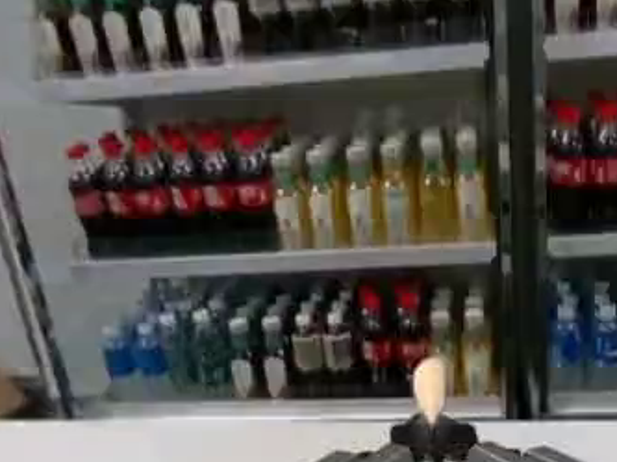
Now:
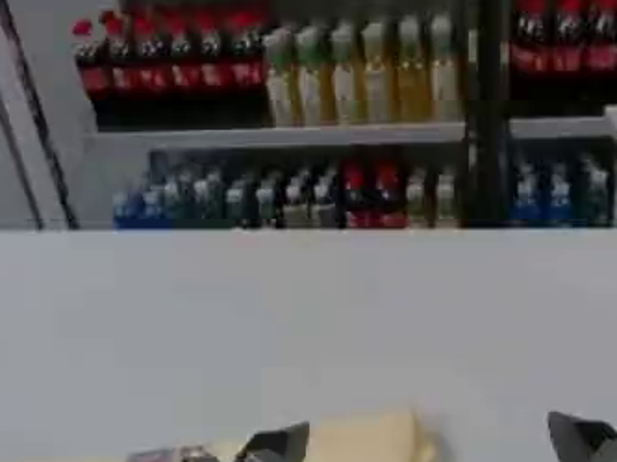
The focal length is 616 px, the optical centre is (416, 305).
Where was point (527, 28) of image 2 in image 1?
[561, 139]
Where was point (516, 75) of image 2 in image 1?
[551, 189]
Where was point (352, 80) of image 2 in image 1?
[369, 199]
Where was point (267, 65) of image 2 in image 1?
[275, 185]
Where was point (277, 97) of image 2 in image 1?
[285, 218]
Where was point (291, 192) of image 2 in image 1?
[301, 320]
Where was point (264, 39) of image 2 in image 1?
[272, 158]
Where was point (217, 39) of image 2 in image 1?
[222, 159]
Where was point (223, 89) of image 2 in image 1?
[226, 212]
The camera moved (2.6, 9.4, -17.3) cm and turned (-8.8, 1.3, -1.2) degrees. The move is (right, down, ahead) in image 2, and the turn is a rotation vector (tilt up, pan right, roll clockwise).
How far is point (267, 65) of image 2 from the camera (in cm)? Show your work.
Match in image 1: (275, 185)
Lens distortion: small
Without the rotation = (275, 185) rotated by (8.8, -1.3, 1.2) degrees = (257, 79)
Parallax in y = 79 − 65 = 14 px
Pixels from centre = 79 − 305 = -226 px
Depth = (focal length × move down − pixels from centre × move ahead) / parallax = (616 × 9.4 − (-226) × (-17.3)) / 14 = (5790.4 − 3909.8) / 14 = 1880.6 / 14 = 134.3 cm
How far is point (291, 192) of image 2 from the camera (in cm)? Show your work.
Match in image 1: (301, 320)
Lens distortion: small
Without the rotation = (301, 320) rotated by (8.8, -1.3, 1.2) degrees = (286, 222)
Parallax in y = 222 − 192 = 30 px
Pixels from centre = 222 − 305 = -83 px
Depth = (focal length × move down − pixels from centre × move ahead) / parallax = (616 × 9.4 − (-83) × (-17.3)) / 30 = (5790.4 − 1435.9) / 30 = 4354.5 / 30 = 145.2 cm
